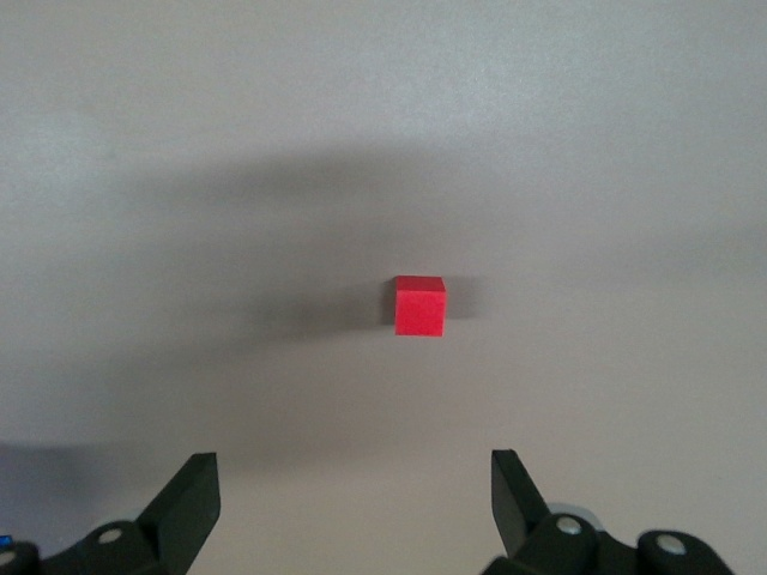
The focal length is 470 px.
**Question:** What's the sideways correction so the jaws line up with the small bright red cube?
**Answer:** Maybe 3.8 centimetres right.

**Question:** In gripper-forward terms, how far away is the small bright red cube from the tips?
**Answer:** About 17.0 centimetres along the axis.

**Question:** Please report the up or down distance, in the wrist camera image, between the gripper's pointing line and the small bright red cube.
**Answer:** I'd say 3.5 centimetres up.

